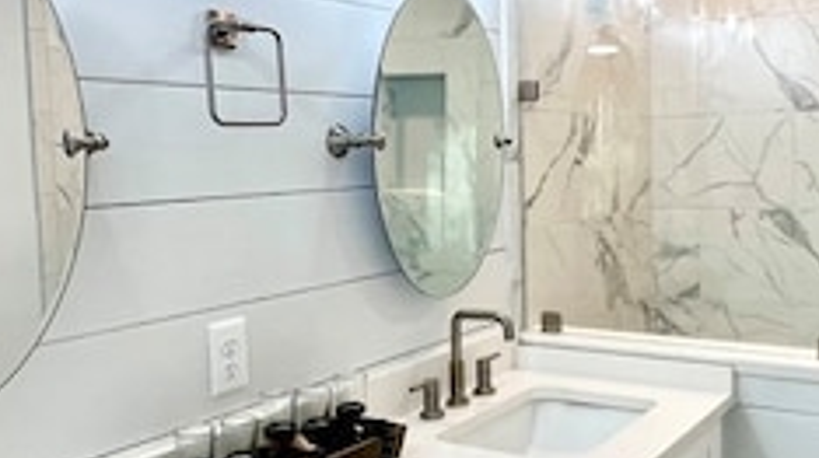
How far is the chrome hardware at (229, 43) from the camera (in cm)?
144.0
